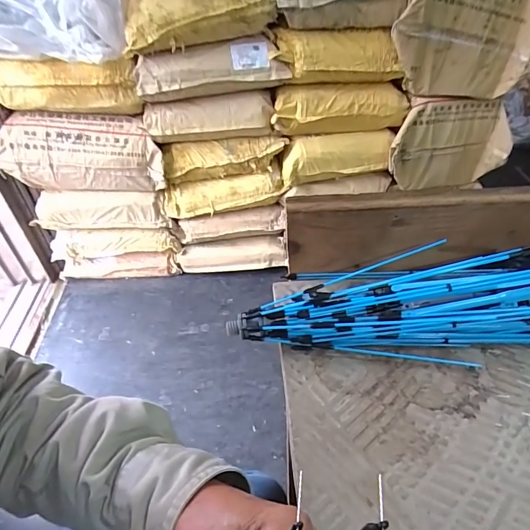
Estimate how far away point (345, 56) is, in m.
1.107
